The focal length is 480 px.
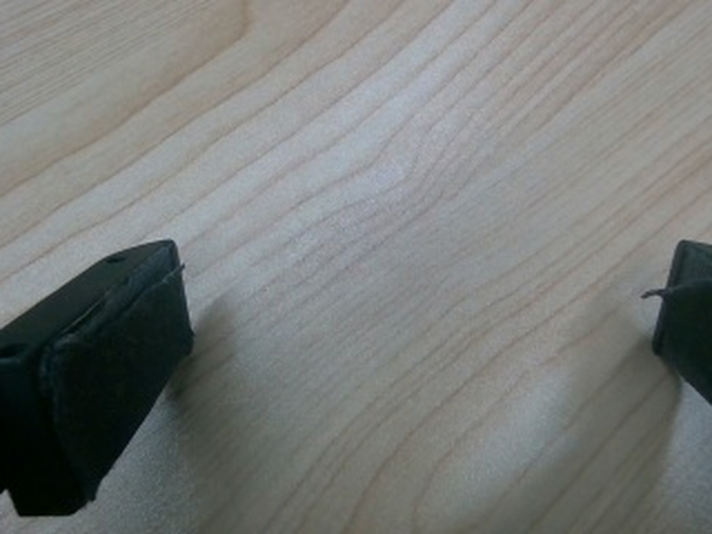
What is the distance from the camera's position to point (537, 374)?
93 millimetres

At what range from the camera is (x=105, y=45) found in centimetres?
13.2

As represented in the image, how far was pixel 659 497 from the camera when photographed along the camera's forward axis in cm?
8.3

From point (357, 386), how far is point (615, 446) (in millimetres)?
50

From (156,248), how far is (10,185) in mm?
59

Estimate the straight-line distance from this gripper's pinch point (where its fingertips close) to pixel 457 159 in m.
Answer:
0.029

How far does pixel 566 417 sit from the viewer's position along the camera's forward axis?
89 mm

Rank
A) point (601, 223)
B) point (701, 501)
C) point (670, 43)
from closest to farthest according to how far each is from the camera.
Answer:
point (701, 501), point (601, 223), point (670, 43)

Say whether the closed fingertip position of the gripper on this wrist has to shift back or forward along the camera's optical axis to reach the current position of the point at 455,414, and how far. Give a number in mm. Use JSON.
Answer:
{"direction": "back", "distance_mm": 20}

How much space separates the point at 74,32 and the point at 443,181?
10.8 centimetres

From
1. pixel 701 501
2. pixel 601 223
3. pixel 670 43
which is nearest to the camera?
pixel 701 501

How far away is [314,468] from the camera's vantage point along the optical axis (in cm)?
8.8

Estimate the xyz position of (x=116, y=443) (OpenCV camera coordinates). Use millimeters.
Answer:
(-33, 25, 69)

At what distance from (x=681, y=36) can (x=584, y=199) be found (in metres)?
0.063

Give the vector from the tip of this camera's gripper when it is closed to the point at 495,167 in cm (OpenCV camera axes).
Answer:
(1.6, -2.5, 0.1)

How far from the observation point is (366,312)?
0.325 feet

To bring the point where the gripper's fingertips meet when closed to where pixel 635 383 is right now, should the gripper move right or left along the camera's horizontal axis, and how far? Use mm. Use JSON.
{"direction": "right", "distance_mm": 38}

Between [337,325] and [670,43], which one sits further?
[670,43]

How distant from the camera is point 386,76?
123mm

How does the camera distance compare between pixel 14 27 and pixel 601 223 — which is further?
pixel 14 27

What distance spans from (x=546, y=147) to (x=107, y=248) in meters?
0.103

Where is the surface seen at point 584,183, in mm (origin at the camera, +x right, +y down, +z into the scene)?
(53, -19, 109)

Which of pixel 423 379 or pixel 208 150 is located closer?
pixel 423 379

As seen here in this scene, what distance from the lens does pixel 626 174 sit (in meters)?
0.110

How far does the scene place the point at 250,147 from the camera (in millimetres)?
116

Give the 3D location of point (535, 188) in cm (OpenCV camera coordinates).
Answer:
(4.1, -1.8, 10.9)

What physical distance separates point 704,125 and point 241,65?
11.8cm
